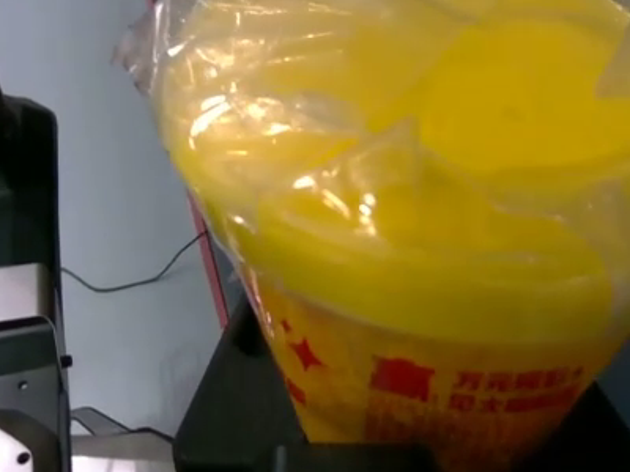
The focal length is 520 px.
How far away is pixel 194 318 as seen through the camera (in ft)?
3.861

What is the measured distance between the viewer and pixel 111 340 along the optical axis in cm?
115.4

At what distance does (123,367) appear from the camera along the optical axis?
3.686 ft

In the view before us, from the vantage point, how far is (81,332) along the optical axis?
1164 millimetres

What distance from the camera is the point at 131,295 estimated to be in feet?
3.959

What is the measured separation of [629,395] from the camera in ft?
0.864

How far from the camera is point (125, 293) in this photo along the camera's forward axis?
1.209 m

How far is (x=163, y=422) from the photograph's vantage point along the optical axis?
1.071 metres
